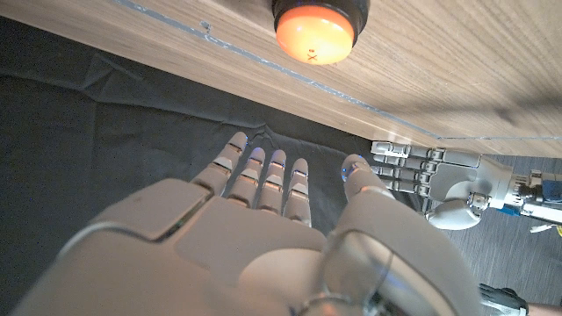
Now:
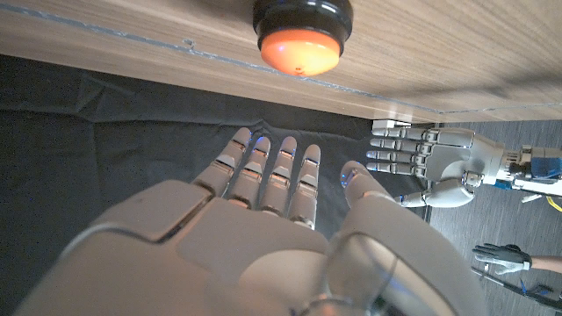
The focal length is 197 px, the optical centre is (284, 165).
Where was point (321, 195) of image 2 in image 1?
[315, 208]
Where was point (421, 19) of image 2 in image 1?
[430, 21]
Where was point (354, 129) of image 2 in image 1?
[353, 147]
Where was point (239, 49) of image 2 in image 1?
[253, 39]
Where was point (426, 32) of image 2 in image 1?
[434, 37]
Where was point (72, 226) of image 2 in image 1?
[55, 203]
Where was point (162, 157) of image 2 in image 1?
[160, 146]
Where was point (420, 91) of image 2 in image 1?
[421, 109]
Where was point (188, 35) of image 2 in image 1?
[206, 17]
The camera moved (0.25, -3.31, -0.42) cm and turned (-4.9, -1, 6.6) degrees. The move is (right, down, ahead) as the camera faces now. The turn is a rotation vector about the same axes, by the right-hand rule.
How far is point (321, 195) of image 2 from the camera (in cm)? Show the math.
Match in image 1: (315, 208)
Lens distortion: small
Corrected for the turn = (315, 208) rotated by (4.9, 1, -6.6) degrees = (322, 187)
Shift in y = 187 - 195 = -8 px, too small to triangulate
Depth by eye ≈ 70.4 cm
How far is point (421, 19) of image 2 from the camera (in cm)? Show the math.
Match in image 1: (430, 21)
Lens distortion: small, but non-square pixels can throw off triangulation
Depth by eye ≈ 16.2 cm
